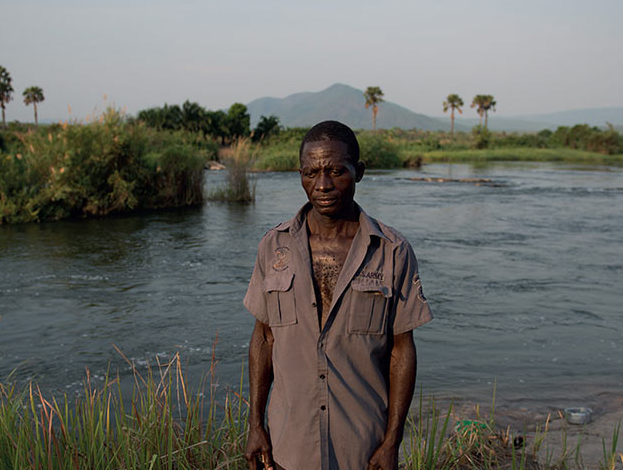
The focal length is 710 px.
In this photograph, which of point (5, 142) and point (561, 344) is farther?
point (5, 142)

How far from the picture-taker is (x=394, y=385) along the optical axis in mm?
2151

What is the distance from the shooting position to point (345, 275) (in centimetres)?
211

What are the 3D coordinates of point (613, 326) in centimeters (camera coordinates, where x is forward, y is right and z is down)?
(938, 408, 123)

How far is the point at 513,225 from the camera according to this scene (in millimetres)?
18744

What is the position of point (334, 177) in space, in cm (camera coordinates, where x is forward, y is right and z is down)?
(212, 7, -17)

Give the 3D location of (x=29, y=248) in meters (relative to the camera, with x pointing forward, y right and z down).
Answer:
(14.66, -5.71, 0.29)

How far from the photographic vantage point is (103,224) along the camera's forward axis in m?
18.2

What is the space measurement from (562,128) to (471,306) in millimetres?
74531

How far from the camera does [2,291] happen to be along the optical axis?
11.1m

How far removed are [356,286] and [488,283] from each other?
408 inches

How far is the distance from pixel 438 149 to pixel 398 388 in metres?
60.3

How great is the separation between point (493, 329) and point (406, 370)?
292 inches

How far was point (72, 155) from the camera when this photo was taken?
18.6 m

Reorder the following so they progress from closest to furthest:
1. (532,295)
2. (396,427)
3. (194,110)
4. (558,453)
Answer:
(396,427), (558,453), (532,295), (194,110)

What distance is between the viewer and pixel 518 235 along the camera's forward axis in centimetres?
1716

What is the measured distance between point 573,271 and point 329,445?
473 inches

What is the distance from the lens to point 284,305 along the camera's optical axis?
216 centimetres

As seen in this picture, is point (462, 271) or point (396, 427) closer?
point (396, 427)

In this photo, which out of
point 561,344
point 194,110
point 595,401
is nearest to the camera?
point 595,401

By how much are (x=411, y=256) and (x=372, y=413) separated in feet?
1.65

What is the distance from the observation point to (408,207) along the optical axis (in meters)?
21.7

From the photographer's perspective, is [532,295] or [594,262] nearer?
[532,295]
